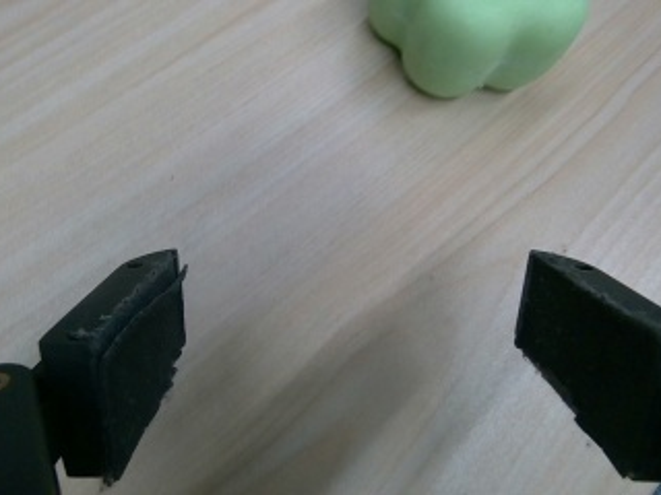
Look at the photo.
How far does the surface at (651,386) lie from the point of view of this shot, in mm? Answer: About 66 mm.
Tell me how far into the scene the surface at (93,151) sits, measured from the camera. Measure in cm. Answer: About 13.4 cm.
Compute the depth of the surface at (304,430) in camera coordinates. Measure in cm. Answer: About 11.9 cm.
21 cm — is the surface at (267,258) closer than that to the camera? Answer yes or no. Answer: Yes.
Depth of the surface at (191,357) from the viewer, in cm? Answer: About 12.1 cm.
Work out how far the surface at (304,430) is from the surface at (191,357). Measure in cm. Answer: About 3.6 cm.
